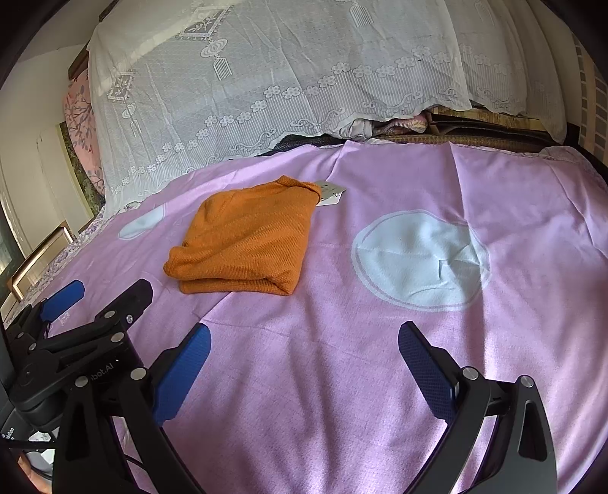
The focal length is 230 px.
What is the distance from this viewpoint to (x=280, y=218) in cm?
27.2

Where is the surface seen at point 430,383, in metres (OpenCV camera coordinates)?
(0.050, 0.050, 0.074)

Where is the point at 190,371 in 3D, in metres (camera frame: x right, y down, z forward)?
(-0.052, 0.051, 0.087)

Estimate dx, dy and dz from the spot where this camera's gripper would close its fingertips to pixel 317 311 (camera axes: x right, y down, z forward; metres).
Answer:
(0.009, 0.011, 0.080)

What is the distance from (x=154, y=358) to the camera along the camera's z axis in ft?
0.63

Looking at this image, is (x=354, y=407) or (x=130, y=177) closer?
(x=354, y=407)

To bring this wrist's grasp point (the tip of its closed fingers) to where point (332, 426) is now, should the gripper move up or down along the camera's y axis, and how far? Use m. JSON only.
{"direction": "down", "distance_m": 0.076}

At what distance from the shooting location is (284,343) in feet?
0.61

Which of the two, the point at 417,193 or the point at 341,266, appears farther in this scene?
the point at 417,193

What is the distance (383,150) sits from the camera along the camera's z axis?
442 mm

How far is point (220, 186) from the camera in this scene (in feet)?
1.63

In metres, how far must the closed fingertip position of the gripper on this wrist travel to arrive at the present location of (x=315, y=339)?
0.06

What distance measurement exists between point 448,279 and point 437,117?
1.780 ft

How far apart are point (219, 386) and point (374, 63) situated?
701 millimetres

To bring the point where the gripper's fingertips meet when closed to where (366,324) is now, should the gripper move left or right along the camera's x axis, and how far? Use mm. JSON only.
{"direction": "right", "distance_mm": 49}

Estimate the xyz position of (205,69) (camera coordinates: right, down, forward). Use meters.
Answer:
(-0.319, -0.596, 0.507)

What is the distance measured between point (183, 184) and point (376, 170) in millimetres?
557

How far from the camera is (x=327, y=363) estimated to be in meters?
0.17

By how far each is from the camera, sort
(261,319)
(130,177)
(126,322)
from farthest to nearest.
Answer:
(130,177) → (261,319) → (126,322)

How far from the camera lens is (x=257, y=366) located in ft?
0.57

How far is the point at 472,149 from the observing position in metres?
0.37

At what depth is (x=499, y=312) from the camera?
0.15m

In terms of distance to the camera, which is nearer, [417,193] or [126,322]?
[126,322]

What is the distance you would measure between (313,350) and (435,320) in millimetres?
105

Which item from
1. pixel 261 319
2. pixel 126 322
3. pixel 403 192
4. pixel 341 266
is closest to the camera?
pixel 126 322

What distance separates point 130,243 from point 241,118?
49.1cm
